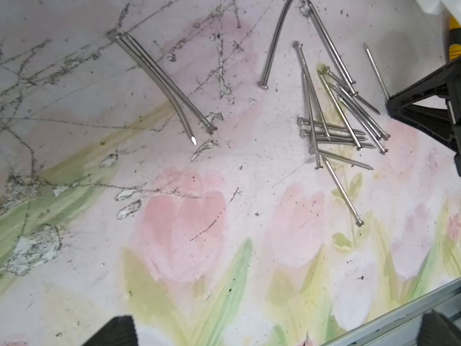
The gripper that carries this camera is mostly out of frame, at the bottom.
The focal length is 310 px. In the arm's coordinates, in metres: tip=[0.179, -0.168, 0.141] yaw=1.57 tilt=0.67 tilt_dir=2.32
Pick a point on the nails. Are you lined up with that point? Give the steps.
Nails: pixel (344, 116)
Where the gripper would land, going straight down: (180, 233)
Error right in the image ≈ 0.136 m
Error up in the image ≈ 0.078 m
Image right, in the arm's axes = (cos(yaw), sin(yaw)) = (cos(1.57), sin(1.57)) = (0.001, 1.000)
Image up, in the arm's axes = (-sin(yaw), cos(yaw)) = (-1.000, 0.001)
Move = error right × image right + error up × image up = 0.136 × (0.001, 1.000) + 0.078 × (-1.000, 0.001) = (-0.078, 0.136) m
New position = tip + move = (0.179, -0.168) + (-0.078, 0.136) = (0.101, -0.032) m
Length of the move = √((-0.078)² + 0.136²) = 0.157 m
Lined up (within 0.02 m)? 0.157 ≥ 0.02, so no
